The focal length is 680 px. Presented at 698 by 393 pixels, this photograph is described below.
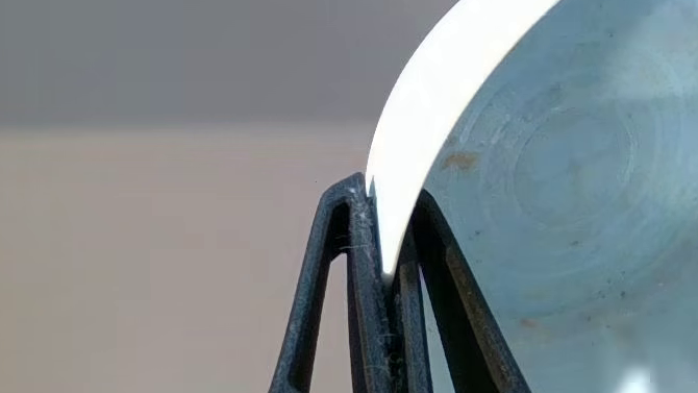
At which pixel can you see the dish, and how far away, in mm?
[650, 193], 187 mm

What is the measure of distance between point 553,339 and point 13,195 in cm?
20.2

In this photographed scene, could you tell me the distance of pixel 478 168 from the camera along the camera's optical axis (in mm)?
173

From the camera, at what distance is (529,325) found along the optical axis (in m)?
0.201

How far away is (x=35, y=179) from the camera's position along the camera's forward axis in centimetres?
26.0

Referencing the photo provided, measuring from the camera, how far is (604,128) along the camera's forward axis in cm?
17.5

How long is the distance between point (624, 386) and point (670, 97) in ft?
0.270

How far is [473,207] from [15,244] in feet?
0.571

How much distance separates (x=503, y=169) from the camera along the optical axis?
0.175 m

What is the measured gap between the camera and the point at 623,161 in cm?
18.1

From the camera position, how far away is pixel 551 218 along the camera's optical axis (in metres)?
0.186

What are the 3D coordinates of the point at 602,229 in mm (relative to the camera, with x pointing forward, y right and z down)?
(191, 70, 9)

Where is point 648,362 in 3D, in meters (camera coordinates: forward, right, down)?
(0.197, 0.086, 0.048)

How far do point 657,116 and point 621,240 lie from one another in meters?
0.038

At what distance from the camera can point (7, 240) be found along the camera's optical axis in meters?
0.248
